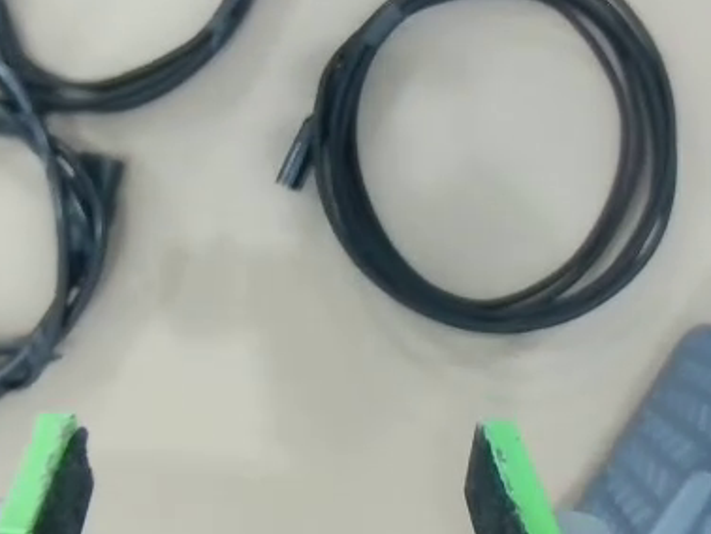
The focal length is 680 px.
What is the true 3D distance from the desk at (262, 328) to the spot at (301, 298)?
2.3 centimeters.

Tell me how far into the scene the desk at (262, 328) sits, measured from the camera.
31.2 centimeters.

Give the depth of the spot at (363, 23) relative to the camera.
29.9 centimeters.

Distance of the spot at (301, 298) from the lens?
31.1 centimeters.

distance from camera to the spot at (621, 130)?
30.5 centimeters.

Length of the straight line joining the spot at (175, 76) and the spot at (8, 266)?
12.6 centimeters.

